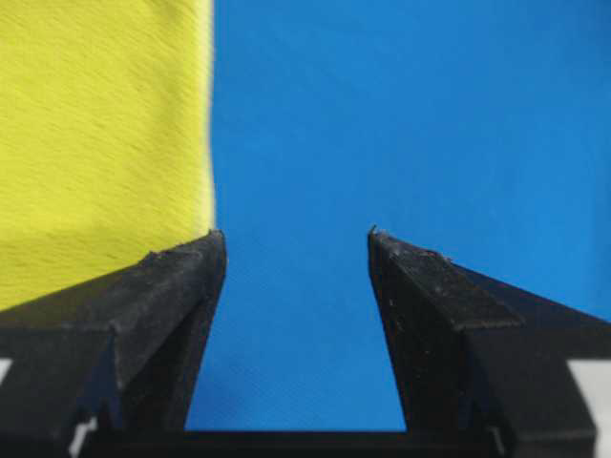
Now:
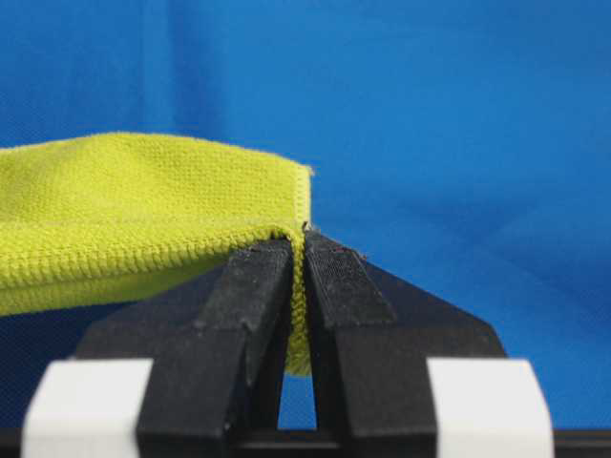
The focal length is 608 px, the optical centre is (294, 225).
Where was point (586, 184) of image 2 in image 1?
out of view
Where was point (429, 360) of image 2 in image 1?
on the gripper
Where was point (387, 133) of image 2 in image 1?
out of view
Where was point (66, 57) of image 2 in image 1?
out of view
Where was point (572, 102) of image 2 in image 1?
out of view
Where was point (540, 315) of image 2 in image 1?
out of view
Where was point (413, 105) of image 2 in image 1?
out of view
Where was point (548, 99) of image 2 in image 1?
out of view
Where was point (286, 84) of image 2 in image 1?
out of view
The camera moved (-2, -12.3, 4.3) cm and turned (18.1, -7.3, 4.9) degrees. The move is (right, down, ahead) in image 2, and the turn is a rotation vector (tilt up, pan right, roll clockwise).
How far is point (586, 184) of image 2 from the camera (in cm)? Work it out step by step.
Match in image 1: out of view, so can't triangulate
Depth: about 28.2 cm
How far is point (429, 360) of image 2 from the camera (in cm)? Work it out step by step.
Match in image 1: it moves with the camera, so can't triangulate
Depth: about 7.3 cm
